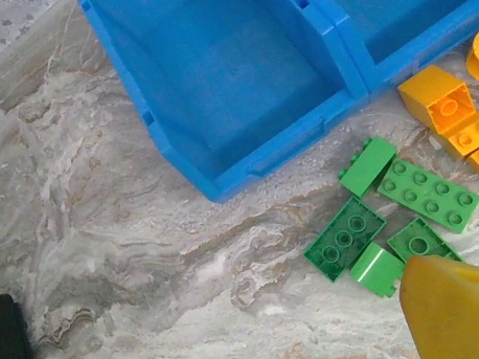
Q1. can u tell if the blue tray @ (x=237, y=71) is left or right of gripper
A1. right

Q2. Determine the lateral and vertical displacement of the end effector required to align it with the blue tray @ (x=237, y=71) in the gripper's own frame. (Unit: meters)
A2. 0.046 meters right; 0.058 meters down

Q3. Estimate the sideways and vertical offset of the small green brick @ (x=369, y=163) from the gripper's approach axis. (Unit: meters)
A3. 0.139 meters right; 0.092 meters down

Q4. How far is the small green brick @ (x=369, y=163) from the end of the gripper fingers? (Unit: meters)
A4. 0.268 meters

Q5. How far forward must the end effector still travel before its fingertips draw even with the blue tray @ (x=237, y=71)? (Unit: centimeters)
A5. 33.5 centimeters

